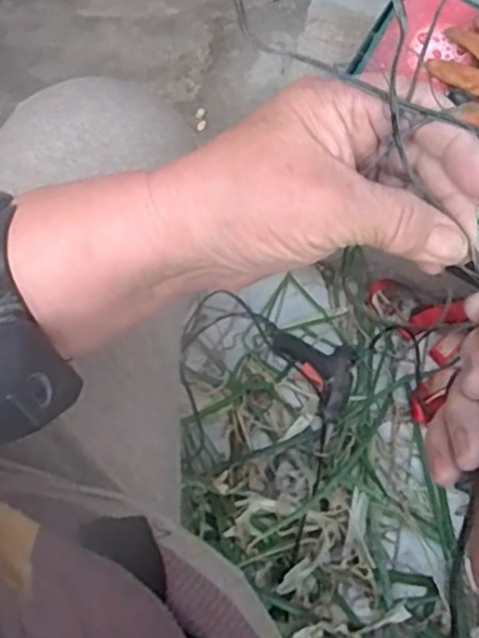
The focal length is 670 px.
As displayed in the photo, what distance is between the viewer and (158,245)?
24.3 cm

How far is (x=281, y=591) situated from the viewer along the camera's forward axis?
738mm

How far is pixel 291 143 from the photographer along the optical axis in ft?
0.74

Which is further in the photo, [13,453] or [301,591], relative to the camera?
[301,591]

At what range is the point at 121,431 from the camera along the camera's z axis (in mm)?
442

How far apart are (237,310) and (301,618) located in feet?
1.15

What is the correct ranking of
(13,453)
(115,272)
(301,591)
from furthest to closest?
(301,591) → (13,453) → (115,272)

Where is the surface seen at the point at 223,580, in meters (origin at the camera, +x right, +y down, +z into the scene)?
(-0.006, 0.123, 0.357)

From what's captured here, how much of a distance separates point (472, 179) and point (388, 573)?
2.130ft

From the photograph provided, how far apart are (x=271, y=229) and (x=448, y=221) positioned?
6.8 cm

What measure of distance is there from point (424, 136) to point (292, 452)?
63.1cm

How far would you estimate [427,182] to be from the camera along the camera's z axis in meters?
0.25

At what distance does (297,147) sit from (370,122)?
1.26 inches

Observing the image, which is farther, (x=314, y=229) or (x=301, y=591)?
(x=301, y=591)

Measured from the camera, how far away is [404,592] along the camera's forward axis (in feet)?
2.55

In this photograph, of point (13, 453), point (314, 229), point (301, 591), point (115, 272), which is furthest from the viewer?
point (301, 591)

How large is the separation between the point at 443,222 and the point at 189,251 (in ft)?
0.31

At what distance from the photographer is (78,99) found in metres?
0.45

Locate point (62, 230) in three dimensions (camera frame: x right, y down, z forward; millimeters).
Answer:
(-62, -33, 244)

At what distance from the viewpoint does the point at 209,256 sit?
0.24m

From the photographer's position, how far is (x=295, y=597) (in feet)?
2.48

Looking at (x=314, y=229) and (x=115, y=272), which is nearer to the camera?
(x=314, y=229)

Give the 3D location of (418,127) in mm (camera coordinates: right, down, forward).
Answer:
(66, -71, 234)
